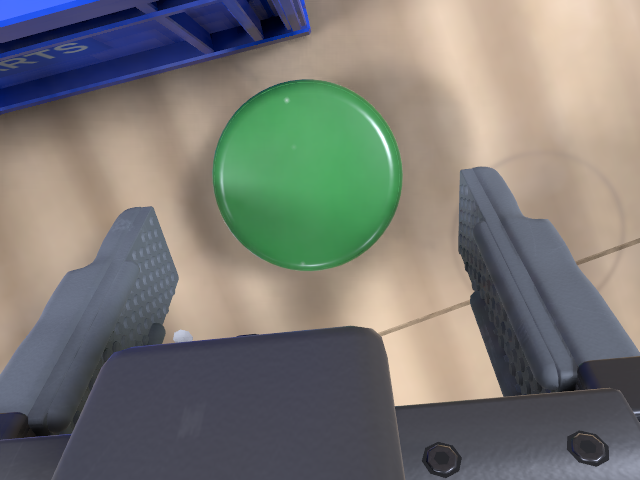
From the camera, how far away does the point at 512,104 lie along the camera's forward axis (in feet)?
0.677

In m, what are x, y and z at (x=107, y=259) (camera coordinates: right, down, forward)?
(-0.054, 0.005, 0.131)

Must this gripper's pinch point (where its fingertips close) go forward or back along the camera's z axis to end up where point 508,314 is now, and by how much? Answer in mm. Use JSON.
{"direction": "back", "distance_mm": 56}

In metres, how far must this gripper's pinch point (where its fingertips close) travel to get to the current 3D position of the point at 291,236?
0.017

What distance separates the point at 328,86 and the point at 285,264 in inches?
2.36

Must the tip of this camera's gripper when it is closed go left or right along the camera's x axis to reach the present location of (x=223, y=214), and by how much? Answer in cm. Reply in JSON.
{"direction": "left", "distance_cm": 2.9}

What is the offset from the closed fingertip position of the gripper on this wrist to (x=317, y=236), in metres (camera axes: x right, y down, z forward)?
(0.002, 0.003, 0.015)

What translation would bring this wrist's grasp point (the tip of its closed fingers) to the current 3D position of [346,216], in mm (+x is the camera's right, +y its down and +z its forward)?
(12, -4, 13)

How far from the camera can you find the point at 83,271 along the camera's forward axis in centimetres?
12.8

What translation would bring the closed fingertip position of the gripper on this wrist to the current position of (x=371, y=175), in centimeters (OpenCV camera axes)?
(2.0, -1.7, 1.1)

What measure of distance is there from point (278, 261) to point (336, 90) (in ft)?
0.194

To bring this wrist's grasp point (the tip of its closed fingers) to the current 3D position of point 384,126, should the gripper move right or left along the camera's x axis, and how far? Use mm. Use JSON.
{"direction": "right", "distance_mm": 24}

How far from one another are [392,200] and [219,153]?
0.059 metres

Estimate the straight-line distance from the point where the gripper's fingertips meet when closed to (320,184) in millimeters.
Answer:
19

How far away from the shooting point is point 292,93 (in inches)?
6.52

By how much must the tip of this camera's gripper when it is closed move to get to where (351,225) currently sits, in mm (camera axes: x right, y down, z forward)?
(14, -1, 14)

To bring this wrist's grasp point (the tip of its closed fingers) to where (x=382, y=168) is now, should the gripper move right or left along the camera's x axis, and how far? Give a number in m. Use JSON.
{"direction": "right", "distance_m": 0.023}

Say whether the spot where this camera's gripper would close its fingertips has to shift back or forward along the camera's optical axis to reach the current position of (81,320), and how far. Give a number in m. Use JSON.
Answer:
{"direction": "back", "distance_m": 0.045}

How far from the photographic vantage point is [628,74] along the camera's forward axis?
0.202m

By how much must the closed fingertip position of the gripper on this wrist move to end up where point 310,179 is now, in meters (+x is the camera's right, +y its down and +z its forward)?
(0.000, -0.016, 0.012)
